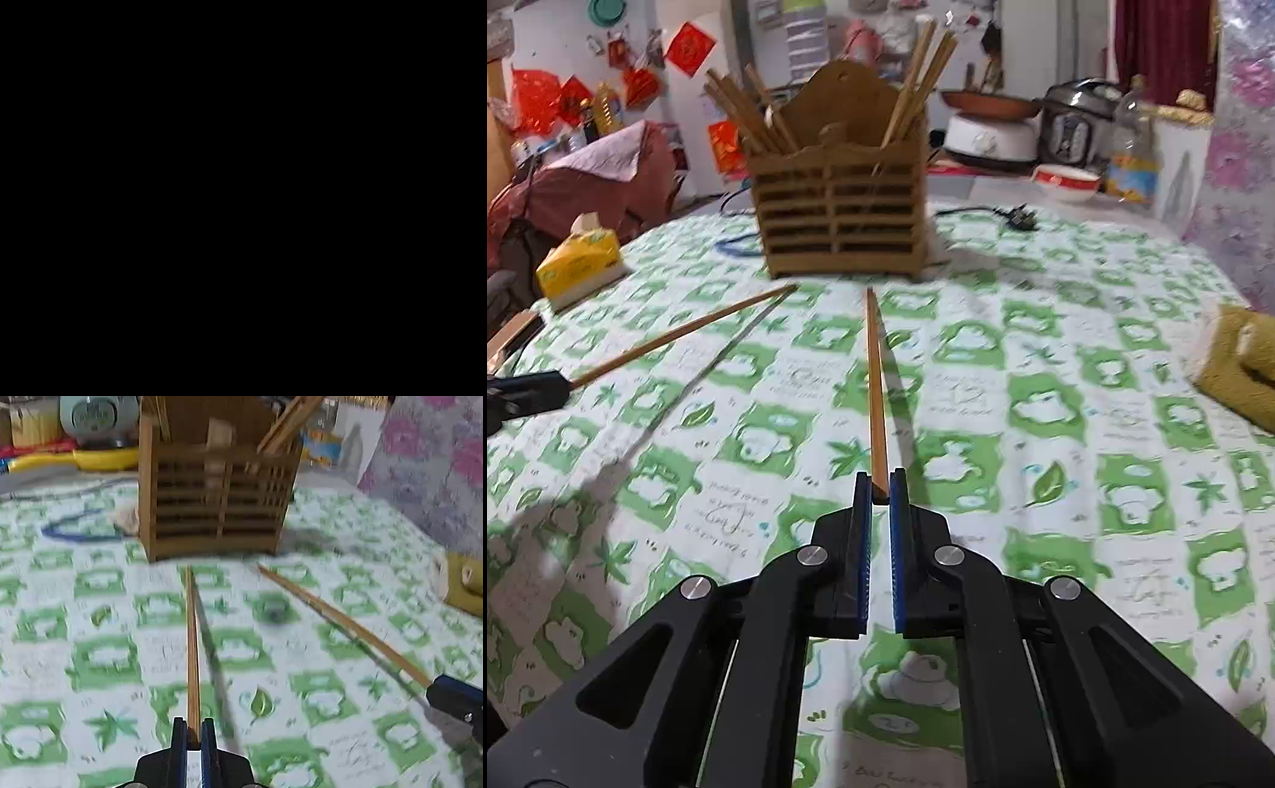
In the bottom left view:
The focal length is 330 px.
Question: I'd like to know which is nearer the camera: the spot at pixel (363, 421) or the spot at pixel (265, 411). Use a full sentence.
Answer: Checking the spot at pixel (363, 421) against the spot at pixel (265, 411), the one with less depth is the spot at pixel (265, 411).

Question: Work out how far the spot at pixel (292, 437) is from the camera's viewpoint. A rough figure will do. Use a full sentence.
Answer: The spot at pixel (292, 437) lies at roughly 296 mm from the camera.

Question: What's the distance from my viewpoint to the spot at pixel (381, 595)? A rough figure will do. Use a full sentence.
Answer: In camera coordinates, the spot at pixel (381, 595) has a depth of 341 mm.

